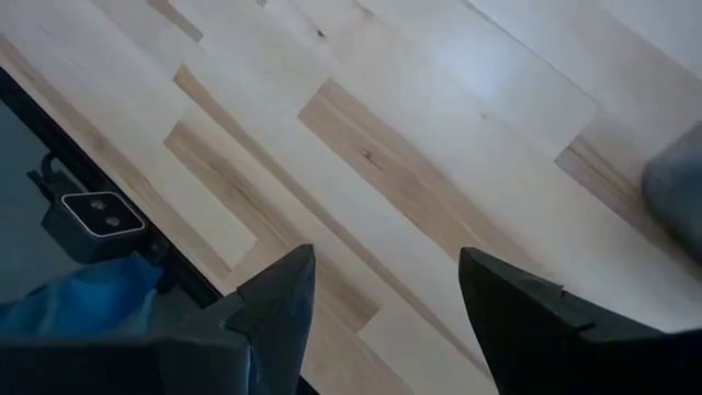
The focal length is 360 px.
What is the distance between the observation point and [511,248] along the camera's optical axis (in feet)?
0.764

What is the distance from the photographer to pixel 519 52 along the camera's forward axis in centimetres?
22.7

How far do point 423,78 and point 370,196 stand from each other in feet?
0.288

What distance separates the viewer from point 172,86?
0.277 m

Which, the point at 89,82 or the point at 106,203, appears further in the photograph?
the point at 89,82

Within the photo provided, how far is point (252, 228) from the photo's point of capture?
0.880ft

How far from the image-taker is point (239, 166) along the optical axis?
269 mm

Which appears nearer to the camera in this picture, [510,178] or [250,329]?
[250,329]

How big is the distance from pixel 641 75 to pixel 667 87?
0.053 ft

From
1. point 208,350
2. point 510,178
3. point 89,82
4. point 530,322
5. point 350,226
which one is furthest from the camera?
point 89,82

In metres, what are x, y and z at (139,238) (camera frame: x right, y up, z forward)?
(-0.162, -0.029, 0.266)

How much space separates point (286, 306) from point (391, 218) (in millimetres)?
175

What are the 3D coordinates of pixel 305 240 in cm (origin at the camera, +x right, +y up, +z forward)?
(-3.6, -3.0, 26.1)

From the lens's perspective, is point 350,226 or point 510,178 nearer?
point 510,178

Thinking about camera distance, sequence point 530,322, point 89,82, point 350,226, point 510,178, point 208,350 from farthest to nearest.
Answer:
point 89,82, point 350,226, point 510,178, point 530,322, point 208,350

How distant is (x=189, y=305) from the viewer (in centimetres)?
28.1

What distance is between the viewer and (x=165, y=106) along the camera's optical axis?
0.279 m

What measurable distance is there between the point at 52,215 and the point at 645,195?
38.1cm

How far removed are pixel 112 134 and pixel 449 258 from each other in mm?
282

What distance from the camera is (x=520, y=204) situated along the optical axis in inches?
9.09

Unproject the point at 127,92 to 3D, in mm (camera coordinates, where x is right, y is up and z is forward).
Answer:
(-184, 86, 285)

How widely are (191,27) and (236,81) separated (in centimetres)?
5.7

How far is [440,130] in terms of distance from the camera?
0.784ft
